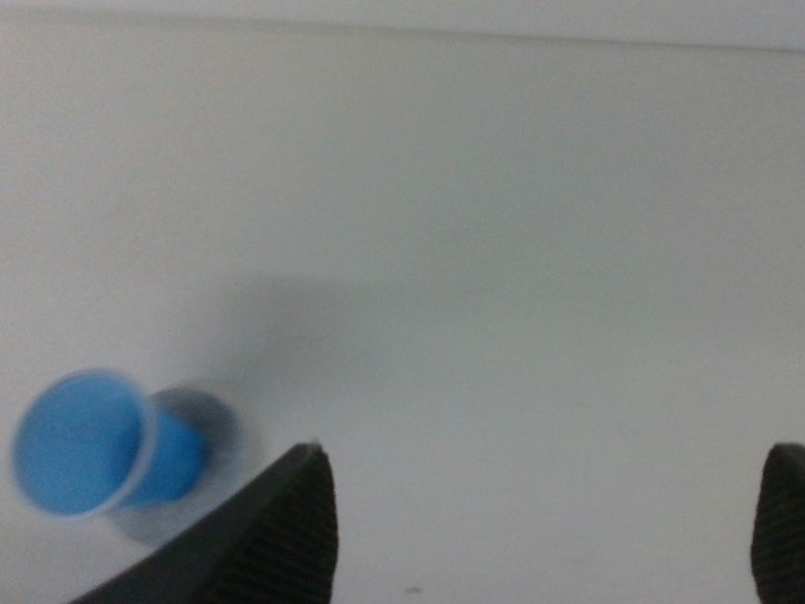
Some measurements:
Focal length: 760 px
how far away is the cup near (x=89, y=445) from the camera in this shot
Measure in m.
The cup near (x=89, y=445) appears at a camera distance of 0.377m.
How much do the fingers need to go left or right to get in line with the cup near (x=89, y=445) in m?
Compared with the fingertips, the cup near (x=89, y=445) sits off to the side by 0.210m to the left.
